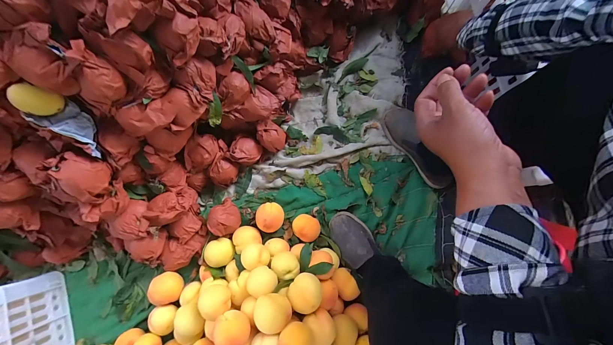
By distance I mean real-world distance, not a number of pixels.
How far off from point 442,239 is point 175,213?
25.41 inches

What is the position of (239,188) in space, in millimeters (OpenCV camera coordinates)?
(-188, 46, 733)

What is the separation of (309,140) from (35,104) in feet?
1.83

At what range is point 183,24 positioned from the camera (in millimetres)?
446

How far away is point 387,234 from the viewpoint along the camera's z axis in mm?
692

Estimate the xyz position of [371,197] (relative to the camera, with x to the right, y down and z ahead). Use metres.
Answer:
(0.176, 0.067, 0.702)

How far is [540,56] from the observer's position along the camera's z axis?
0.37 metres

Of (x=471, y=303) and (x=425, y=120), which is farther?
(x=425, y=120)

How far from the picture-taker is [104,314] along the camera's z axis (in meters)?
0.70

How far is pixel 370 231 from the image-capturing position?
2.252 ft

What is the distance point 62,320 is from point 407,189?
3.274 feet

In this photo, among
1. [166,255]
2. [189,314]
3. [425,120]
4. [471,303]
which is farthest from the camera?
[166,255]

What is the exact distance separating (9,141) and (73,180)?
156mm

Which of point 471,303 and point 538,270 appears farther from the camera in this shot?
point 471,303

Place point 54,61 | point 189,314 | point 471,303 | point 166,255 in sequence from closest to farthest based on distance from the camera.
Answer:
1. point 471,303
2. point 54,61
3. point 189,314
4. point 166,255

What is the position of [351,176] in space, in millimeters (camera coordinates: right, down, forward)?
(126, 10, 724)

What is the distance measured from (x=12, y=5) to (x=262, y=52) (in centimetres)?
39.8

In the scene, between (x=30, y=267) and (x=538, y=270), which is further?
(x=30, y=267)

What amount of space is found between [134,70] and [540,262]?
1.922 ft

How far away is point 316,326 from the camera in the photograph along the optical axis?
21.34 inches

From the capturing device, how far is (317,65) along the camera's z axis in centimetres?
74.7

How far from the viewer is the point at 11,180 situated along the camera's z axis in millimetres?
524

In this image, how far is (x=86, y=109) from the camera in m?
0.49
